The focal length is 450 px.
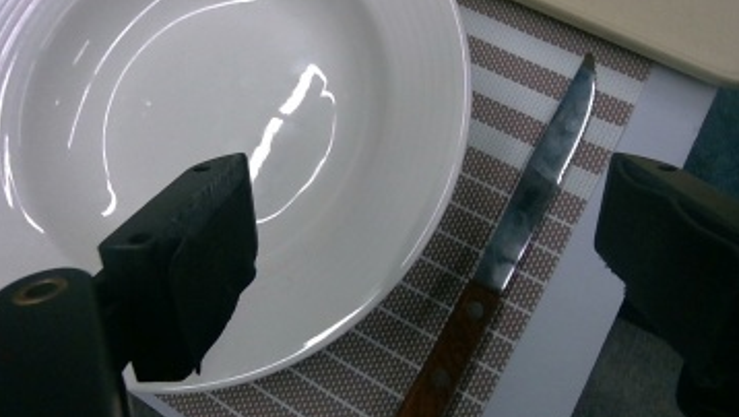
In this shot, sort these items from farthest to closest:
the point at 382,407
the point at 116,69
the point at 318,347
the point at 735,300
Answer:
the point at 116,69 → the point at 382,407 → the point at 318,347 → the point at 735,300

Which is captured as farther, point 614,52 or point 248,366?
point 614,52

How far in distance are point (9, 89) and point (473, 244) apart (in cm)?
19.8

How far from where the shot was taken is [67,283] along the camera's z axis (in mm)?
69

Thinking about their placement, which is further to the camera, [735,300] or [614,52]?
[614,52]

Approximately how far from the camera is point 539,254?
171 millimetres

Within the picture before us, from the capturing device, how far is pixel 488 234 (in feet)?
0.578

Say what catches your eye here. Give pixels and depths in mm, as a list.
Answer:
- knife (504, 259): 171 mm
- white plate (205, 135): 197 mm

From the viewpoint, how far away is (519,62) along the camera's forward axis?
0.609ft

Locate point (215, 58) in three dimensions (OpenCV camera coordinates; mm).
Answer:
(-68, -67, 202)

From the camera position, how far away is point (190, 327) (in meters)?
0.076

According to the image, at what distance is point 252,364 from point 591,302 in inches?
4.96

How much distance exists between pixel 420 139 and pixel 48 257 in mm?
144

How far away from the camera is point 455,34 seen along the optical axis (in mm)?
159

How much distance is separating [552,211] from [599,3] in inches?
3.66

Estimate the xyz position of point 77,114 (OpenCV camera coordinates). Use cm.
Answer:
(-12.3, -4.0, 19.4)

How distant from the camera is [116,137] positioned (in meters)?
0.195

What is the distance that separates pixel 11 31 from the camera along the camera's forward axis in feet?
0.627
